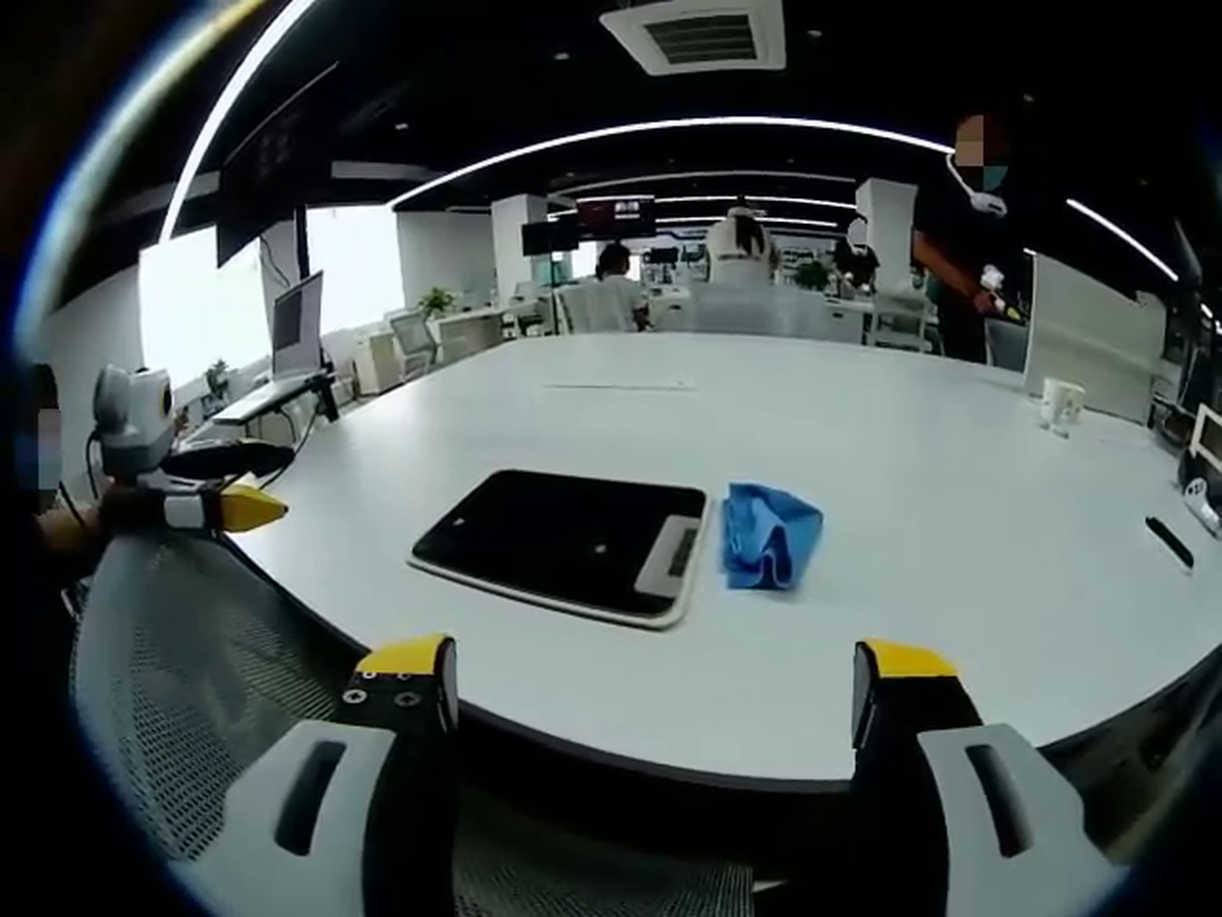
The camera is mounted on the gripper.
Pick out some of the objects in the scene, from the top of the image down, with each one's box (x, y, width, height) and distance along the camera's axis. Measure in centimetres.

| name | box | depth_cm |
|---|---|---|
| computer monitor | [577, 199, 80, 42] | 278.3 |
| computer monitor | [521, 220, 58, 38] | 380.2 |
| green potted plant | [792, 260, 37, 30] | 298.7 |
| gray mesh chair | [558, 283, 74, 51] | 236.3 |
| green potted plant | [418, 287, 38, 32] | 397.0 |
| gray mesh chair | [390, 311, 47, 69] | 293.7 |
| black digital scale | [409, 470, 297, 159] | 29.2 |
| blue cloth | [722, 483, 101, 107] | 24.4 |

